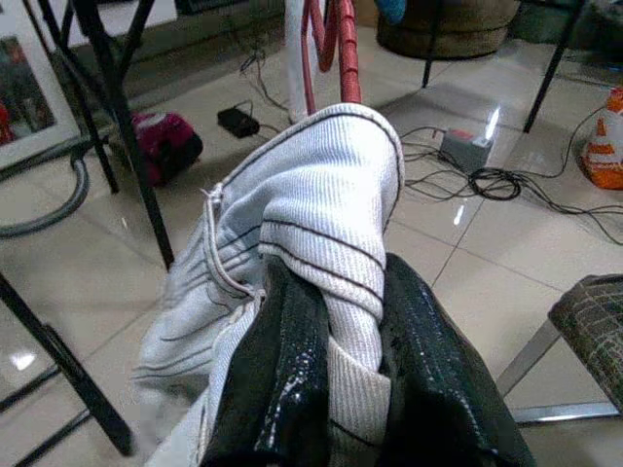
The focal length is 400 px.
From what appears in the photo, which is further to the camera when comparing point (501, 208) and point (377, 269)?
point (501, 208)

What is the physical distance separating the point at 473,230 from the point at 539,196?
1.007 ft

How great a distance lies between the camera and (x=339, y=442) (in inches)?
2.47

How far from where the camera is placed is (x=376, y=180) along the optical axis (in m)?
0.079

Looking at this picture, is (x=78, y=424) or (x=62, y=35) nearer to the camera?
(x=78, y=424)

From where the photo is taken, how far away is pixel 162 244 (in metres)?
0.849

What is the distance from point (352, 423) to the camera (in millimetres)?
63

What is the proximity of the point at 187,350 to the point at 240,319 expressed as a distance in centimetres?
6.0

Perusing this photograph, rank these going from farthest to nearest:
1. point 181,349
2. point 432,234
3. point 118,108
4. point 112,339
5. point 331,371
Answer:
point 432,234 > point 112,339 > point 118,108 > point 181,349 > point 331,371

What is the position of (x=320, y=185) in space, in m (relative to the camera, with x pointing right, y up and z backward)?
(0.002, 0.008, -0.077)

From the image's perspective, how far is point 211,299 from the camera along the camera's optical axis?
0.440 feet

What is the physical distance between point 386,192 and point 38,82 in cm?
166.6

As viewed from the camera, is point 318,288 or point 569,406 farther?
point 569,406

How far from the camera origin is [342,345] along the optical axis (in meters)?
0.067

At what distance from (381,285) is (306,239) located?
0.016m

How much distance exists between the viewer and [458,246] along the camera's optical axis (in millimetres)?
1133

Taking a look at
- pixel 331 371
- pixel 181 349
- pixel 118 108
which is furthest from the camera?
pixel 118 108

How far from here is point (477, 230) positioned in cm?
118.3

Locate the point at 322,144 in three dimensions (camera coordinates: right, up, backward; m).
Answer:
(0.003, 0.018, -0.085)

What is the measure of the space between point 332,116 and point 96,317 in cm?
105.9

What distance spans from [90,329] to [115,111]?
1.831ft

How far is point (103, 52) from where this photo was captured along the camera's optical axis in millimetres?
615

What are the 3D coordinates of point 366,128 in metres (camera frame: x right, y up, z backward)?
(0.012, 0.021, -0.085)
